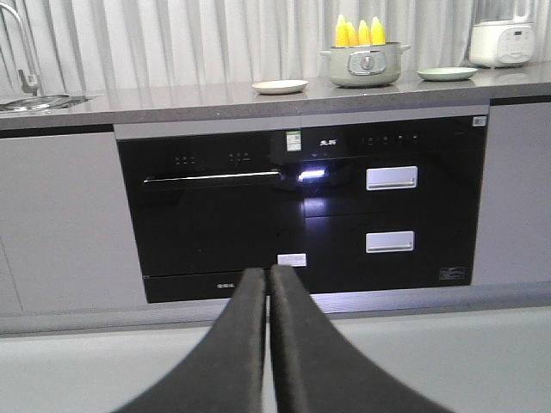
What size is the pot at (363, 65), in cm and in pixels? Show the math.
Real span ≈ 23.2 cm
Endpoints: (328, 69), (400, 62)
Span in pixels = √((400 − 328)² + (69 − 62)²) = 72 px
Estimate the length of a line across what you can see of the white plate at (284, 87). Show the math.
Real span ≈ 17.5 cm
Endpoints: (253, 87), (304, 87)
Span in pixels = 304 − 253 = 51 px
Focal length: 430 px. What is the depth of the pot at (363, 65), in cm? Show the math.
Distance from the camera = focal length × real span / span in pixels = 430 × 23.2 / 72 = 138.6 cm
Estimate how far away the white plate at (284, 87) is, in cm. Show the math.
Distance from the camera = focal length × real span / span in pixels = 430 × 17.5 / 51 = 147.5 cm
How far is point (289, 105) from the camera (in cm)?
131.1
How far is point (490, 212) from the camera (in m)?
1.450
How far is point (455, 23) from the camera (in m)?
1.823
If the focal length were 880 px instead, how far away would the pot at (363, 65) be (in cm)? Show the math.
Distance from the camera = focal length × real span / span in pixels = 880 × 23.2 / 72 = 283.6 cm
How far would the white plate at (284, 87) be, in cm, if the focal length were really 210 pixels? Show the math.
Distance from the camera = focal length × real span / span in pixels = 210 × 17.5 / 51 = 72.1 cm
